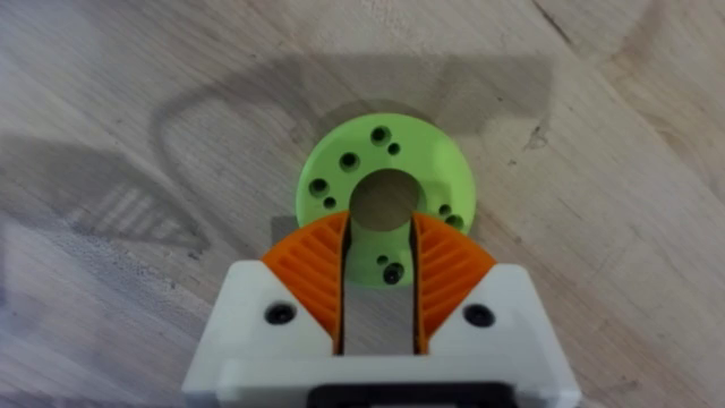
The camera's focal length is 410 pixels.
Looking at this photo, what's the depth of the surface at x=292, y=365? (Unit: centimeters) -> The camera is 9.8 centimeters from the surface at x=292, y=365.
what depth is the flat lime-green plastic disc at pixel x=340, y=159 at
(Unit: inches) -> I'd say 7.6 inches.
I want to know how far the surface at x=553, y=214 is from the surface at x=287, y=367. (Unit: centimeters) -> That's roughly 17.9 centimeters.
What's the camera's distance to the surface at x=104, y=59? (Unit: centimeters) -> About 18.7 centimeters from the camera.
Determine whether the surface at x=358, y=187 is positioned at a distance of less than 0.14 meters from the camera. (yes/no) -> no
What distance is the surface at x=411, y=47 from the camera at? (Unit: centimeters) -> About 19.7 centimeters from the camera.
